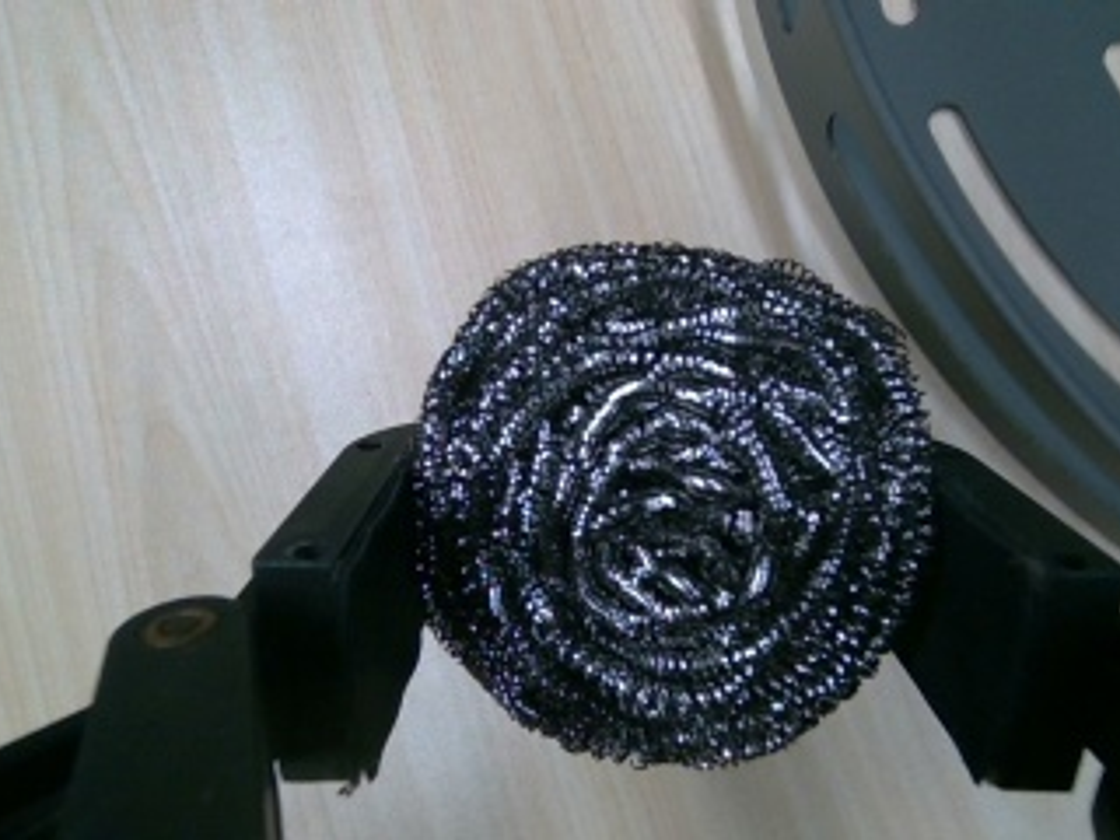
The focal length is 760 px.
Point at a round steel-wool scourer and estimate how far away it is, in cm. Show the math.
Position in the image: (673, 453)
Edge pixels: (672, 246), (672, 761)
Size in the image = 761 - 246 = 515 px
Physical size ≈ 4.6 cm
Distance = focal length * physical size / size in the image = 760 * 4.6 / 515 = 6.8 cm
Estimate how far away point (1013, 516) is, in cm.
7.1
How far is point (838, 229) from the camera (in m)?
0.172
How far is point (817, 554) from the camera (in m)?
0.064
